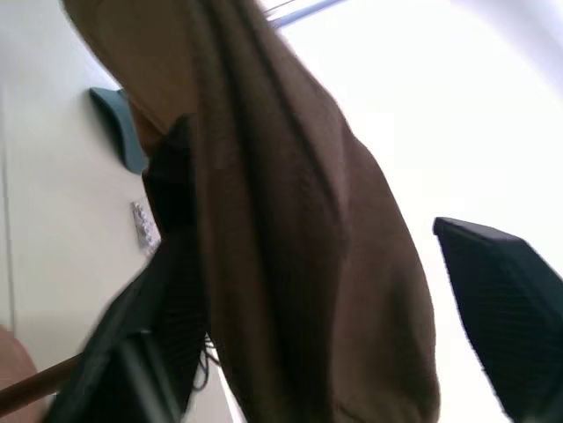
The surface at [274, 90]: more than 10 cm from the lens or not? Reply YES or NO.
NO

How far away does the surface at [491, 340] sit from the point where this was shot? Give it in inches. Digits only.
2.9

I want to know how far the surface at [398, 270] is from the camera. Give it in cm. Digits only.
11.0

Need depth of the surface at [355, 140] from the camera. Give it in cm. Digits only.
12.3

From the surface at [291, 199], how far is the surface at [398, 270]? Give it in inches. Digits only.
2.4

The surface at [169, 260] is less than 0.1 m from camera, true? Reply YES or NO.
YES

